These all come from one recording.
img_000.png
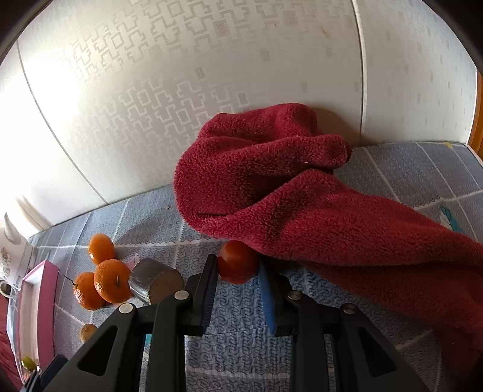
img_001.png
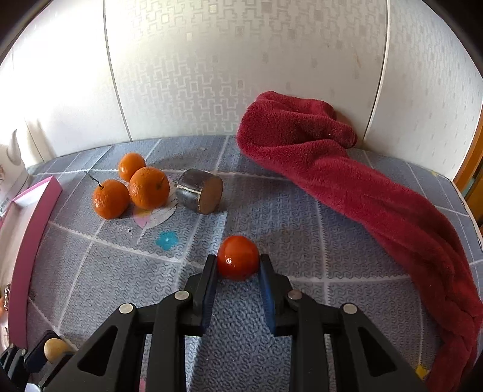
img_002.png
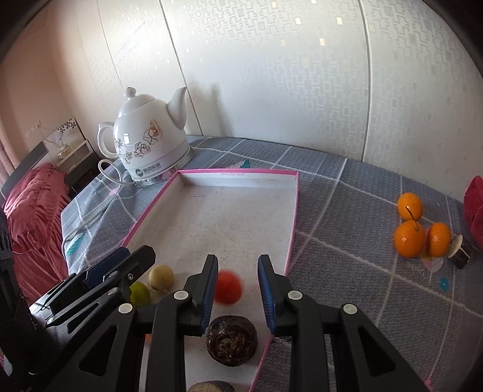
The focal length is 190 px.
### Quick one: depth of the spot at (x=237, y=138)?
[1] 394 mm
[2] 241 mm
[1]

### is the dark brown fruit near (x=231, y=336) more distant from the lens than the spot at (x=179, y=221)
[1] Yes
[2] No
[2]

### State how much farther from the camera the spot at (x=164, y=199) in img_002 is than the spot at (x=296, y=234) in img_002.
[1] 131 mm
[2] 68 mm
[2]

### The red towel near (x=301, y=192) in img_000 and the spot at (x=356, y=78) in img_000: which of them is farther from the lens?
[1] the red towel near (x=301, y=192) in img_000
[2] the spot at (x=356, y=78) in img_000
[2]

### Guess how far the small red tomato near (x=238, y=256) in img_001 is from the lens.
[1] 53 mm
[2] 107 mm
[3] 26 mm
[2]

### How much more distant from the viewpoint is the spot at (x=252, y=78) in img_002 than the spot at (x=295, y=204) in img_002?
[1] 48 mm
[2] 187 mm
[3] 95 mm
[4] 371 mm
[3]

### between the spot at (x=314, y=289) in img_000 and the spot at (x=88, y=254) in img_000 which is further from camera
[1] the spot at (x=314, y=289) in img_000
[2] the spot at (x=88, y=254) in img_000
[2]

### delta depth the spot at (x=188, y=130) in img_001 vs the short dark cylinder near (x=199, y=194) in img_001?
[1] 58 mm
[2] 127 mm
[2]

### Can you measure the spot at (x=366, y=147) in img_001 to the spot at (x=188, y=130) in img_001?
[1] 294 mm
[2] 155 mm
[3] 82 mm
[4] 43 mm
[1]

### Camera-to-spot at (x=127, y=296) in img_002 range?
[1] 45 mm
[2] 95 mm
[2]

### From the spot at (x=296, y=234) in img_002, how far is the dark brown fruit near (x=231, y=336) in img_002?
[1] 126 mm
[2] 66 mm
[1]

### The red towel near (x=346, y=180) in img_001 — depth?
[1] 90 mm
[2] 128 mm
[2]

